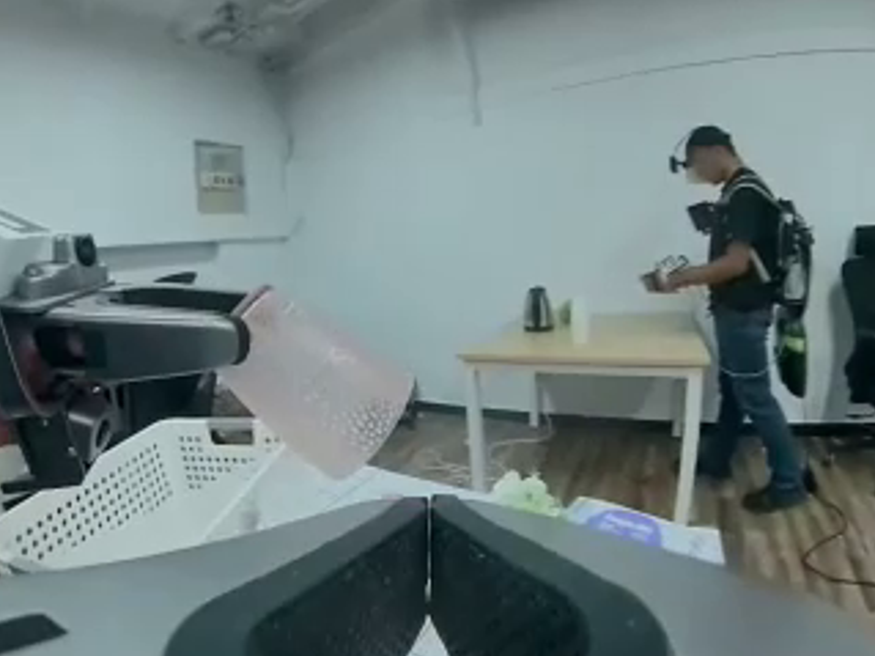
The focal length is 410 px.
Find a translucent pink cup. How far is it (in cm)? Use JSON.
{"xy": [330, 399], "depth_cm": 21.6}
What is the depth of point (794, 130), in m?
1.71
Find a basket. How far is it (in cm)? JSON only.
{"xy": [165, 492], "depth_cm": 54.7}
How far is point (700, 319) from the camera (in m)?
2.11
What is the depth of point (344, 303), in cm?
333.6
